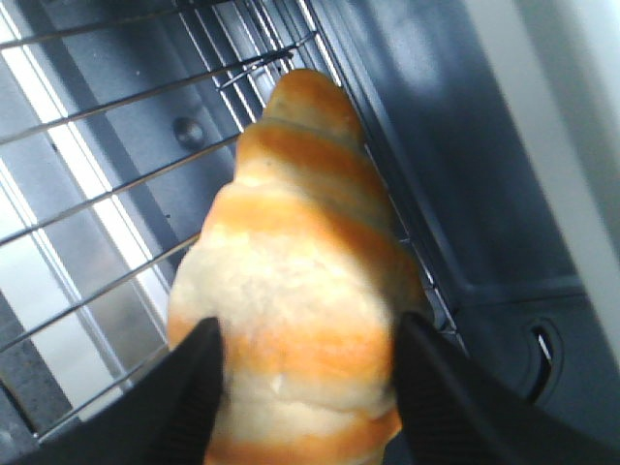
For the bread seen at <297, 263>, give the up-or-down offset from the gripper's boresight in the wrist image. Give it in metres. Estimate: 0.021 m up.
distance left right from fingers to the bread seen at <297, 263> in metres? Around 0.004 m to the left.
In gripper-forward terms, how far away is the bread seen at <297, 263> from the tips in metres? That'd be 0.006 m.
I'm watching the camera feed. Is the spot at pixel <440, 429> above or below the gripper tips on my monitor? In the frame, the spot at pixel <440, 429> is below the gripper tips.
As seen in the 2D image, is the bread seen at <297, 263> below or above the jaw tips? In the 2D image, the bread seen at <297, 263> is above the jaw tips.
